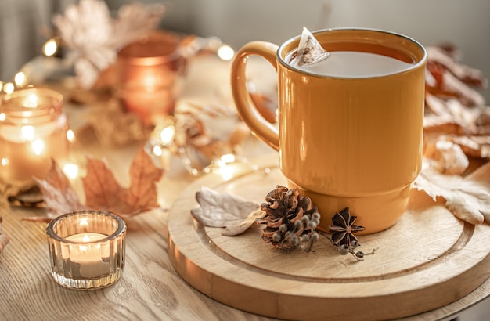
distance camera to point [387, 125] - 61.1 cm
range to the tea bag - 64.1 cm
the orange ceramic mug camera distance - 60.8 cm
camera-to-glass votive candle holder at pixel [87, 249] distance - 62.3 cm
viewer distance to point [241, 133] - 81.4 cm
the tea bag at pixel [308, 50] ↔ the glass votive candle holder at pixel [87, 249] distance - 17.9 cm
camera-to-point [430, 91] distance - 87.1 cm
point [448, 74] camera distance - 87.6 cm
